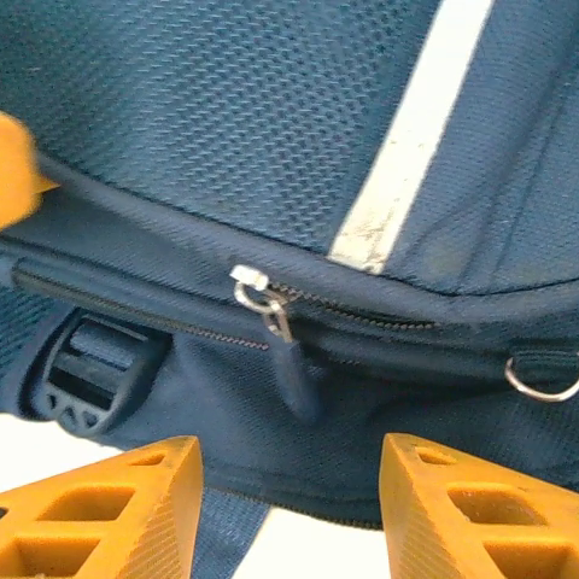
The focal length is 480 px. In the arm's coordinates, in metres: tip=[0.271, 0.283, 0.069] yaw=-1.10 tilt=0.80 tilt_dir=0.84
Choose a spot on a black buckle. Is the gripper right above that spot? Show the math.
Black buckle: pixel (87, 374)
Where the gripper would land: (330, 449)
Error right in the image ≈ -0.074 m
Error up in the image ≈ 0.020 m
Image right, in the arm's axes = (cos(yaw), sin(yaw)) = (cos(-1.10), sin(-1.10)) = (0.454, -0.891)
Image up, in the arm's axes = (-sin(yaw), cos(yaw)) = (0.891, 0.454)
Move = error right * image right + error up * image up = -0.074 * (0.454, -0.891) + 0.020 * (0.891, 0.454) = (-0.016, 0.075) m
Goal = tip + move = (0.271, 0.283) + (-0.016, 0.075) = (0.255, 0.358) m
Distance to move = sqrt((-0.016)^2 + 0.075^2) = 0.077 m
Lined up (within 0.02 m)? 0.077 >= 0.02, so no
